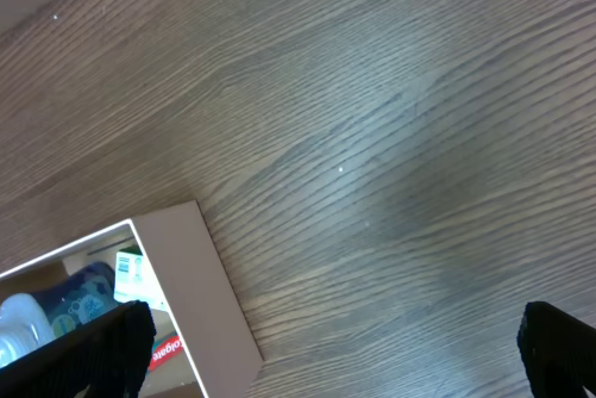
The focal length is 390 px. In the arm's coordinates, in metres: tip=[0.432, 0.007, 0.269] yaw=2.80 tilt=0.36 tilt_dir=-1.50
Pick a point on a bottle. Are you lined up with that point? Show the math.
Bottle: pixel (39, 315)
Spot straight below the gripper: (375, 190)
Offset right in the picture ≈ -0.283 m
Offset up in the picture ≈ -0.106 m
Picture right, in the arm's axes = (cos(yaw), sin(yaw)) = (cos(2.80), sin(2.80)) = (-0.942, 0.335)
Picture up, in the arm's axes = (-sin(yaw), cos(yaw)) = (-0.335, -0.942)
Move = offset right · picture right + offset up · picture up = -0.283 · (-0.942, 0.335) + (-0.106) · (-0.335, -0.942) = (0.302, 0.005) m
New position = tip + move = (0.432, 0.007) + (0.302, 0.005) = (0.734, 0.012) m
Distance to move = √(0.302² + 0.005²) = 0.302 m
Lined up (within 0.02 m)? 0.302 ≥ 0.02, so no
